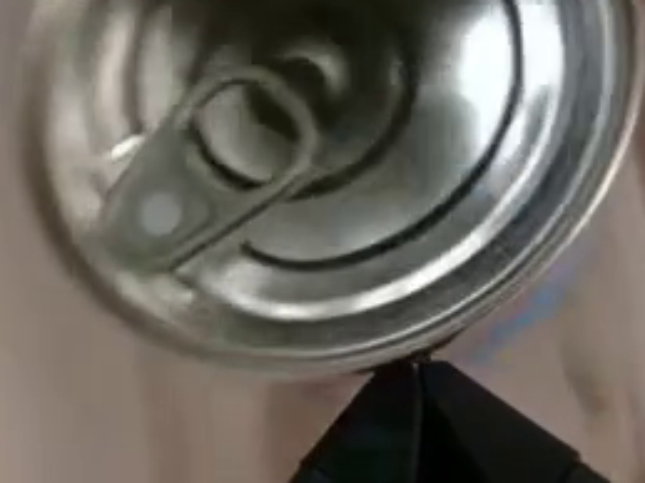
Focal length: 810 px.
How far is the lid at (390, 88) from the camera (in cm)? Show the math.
True size ≈ 8.6 cm
Edges: (32, 148), (641, 47)
Apparent size = sqrt((641 - 32)^2 + (148 - 47)^2) = 617 px
Depth = focal length * true size / apparent size = 810 * 8.6 / 617 = 11.3 cm
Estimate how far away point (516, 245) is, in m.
0.110
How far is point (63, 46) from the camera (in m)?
0.115
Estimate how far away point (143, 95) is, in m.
0.116
